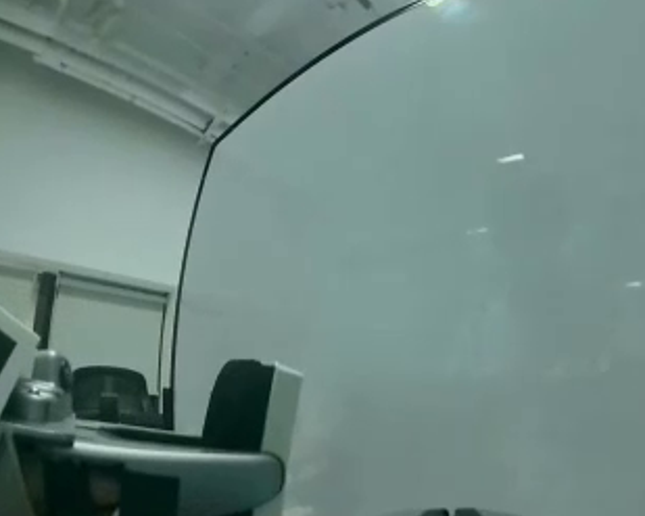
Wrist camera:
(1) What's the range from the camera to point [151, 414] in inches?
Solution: 46.1 inches.
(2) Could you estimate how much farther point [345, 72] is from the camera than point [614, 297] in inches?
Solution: 13.9 inches.
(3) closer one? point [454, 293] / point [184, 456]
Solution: Point [184, 456].
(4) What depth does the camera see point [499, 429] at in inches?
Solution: 6.5 inches.
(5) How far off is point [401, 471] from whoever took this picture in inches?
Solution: 8.3 inches.
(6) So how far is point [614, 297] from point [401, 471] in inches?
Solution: 8.3 inches.
